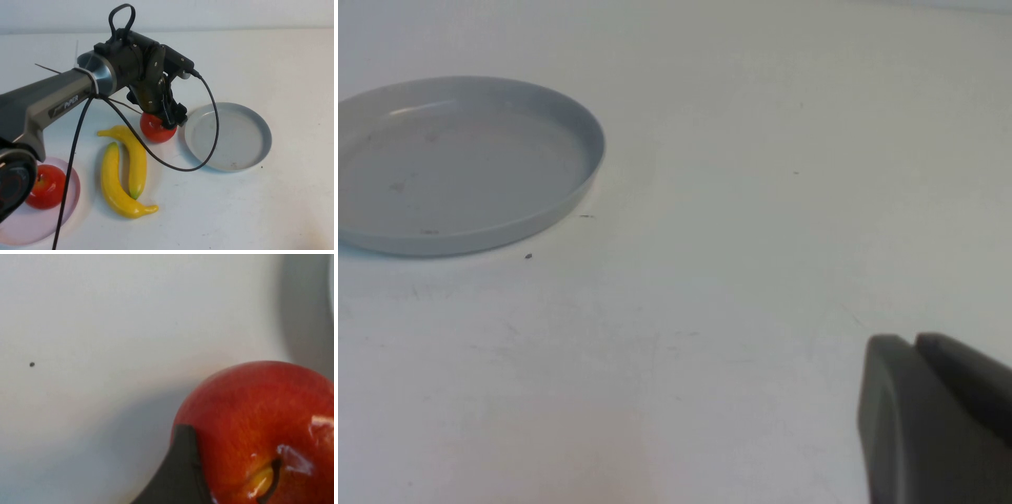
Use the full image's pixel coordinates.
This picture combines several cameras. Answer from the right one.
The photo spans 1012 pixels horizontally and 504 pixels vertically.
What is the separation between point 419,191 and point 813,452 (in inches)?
10.59

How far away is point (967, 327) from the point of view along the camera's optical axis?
0.317m

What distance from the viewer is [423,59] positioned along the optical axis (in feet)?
1.715

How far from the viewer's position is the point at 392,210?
0.366m

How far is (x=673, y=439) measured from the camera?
26.2 cm

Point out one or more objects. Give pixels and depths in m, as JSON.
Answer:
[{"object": "table", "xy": [759, 210], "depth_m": 0.385}]

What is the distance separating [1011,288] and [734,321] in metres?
0.152

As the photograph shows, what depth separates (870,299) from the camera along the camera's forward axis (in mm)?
330

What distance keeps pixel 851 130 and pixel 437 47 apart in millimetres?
347

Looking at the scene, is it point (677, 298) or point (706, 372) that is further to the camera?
point (677, 298)

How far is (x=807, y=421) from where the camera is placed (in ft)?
0.891

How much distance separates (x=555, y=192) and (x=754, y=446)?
20.1 centimetres

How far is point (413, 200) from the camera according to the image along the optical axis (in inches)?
14.73

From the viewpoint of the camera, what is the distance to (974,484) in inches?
2.70

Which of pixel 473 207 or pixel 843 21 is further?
pixel 843 21

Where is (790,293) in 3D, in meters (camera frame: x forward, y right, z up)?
(0.331, 0.061, -0.014)

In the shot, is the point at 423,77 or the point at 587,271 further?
the point at 423,77

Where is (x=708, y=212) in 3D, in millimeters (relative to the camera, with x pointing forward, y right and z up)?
(382, 21, 33)
